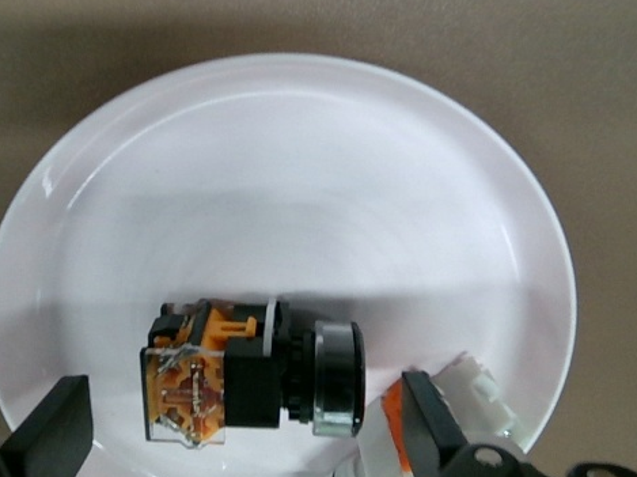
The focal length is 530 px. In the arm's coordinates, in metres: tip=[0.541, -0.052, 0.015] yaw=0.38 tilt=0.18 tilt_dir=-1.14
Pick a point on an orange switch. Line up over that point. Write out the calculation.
Orange switch: at (237, 373)
Where the gripper would land: (245, 382)
Error right in the image ≈ -0.002 m
Error up in the image ≈ 0.009 m
Image right, in the arm's axes = (cos(yaw), sin(yaw)) = (cos(0.38), sin(0.38)) = (0.929, 0.371)
Image up, in the arm's axes = (-sin(yaw), cos(yaw)) = (-0.371, 0.929)
Move = error right × image right + error up × image up = -0.002 × (0.929, 0.371) + 0.009 × (-0.371, 0.929) = (-0.005, 0.008) m
New position = tip + move = (0.541, -0.052) + (-0.005, 0.008) = (0.536, -0.044) m
Length of the move = √((-0.005)² + 0.008²) = 0.009 m
Lined up already (within 0.02 m)? 0.009 < 0.02, so yes
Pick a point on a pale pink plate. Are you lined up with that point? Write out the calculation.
Pale pink plate: at (291, 189)
Where the gripper would land: (245, 382)
Error right in the image ≈ 0.015 m
Error up in the image ≈ 0.056 m
Image right, in the arm's axes = (cos(yaw), sin(yaw)) = (cos(0.38), sin(0.38)) = (0.929, 0.371)
Image up, in the arm's axes = (-sin(yaw), cos(yaw)) = (-0.371, 0.929)
Move = error right × image right + error up × image up = 0.015 × (0.929, 0.371) + 0.056 × (-0.371, 0.929) = (-0.007, 0.058) m
New position = tip + move = (0.541, -0.052) + (-0.007, 0.058) = (0.534, 0.006) m
Length of the move = √((-0.007)² + 0.058²) = 0.058 m
Lined up (within 0.02 m)? 0.058 ≥ 0.02, so no
